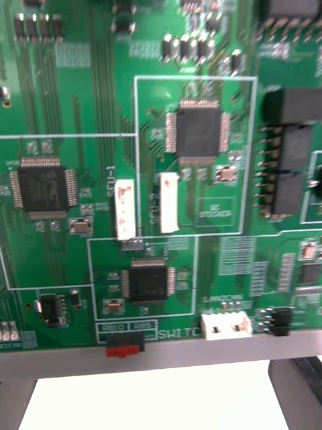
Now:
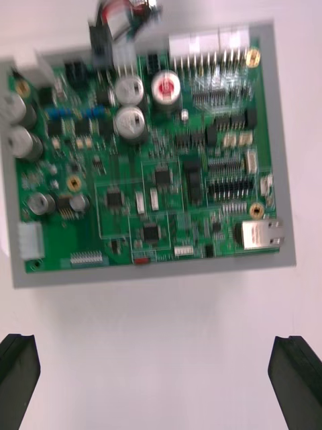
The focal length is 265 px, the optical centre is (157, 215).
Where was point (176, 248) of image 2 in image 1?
[205, 314]
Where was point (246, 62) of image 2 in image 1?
out of view
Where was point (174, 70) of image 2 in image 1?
out of view
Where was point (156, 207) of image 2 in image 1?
[171, 225]
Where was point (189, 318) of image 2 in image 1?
hidden
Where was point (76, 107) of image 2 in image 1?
out of view
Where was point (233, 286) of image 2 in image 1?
hidden
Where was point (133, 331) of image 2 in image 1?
hidden
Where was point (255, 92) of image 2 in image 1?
out of view
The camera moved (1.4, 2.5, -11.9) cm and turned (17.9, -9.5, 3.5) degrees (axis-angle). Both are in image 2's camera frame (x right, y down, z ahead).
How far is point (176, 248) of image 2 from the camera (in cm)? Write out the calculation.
Same point in image 1: (205, 314)
Lens distortion: small
Corrected for the turn = (205, 314) rotated by (-17.9, 9.5, -3.5) degrees = (278, 429)
Disparity in y = 429 - 248 = 181 px
Pixels from centre = 429 - 215 = 214 px
Depth = (focal length * move down - pixels from centre * move ahead) / disparity = (265 * 2.5 - 214 * (-11.9)) / 181 = (662.5 - (-2546.6)) / 181 = 3209.1 / 181 = 17.7 cm
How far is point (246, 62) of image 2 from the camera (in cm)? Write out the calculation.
Same point in image 1: out of view, so can't triangulate
Estimated depth ~ 16.9 cm
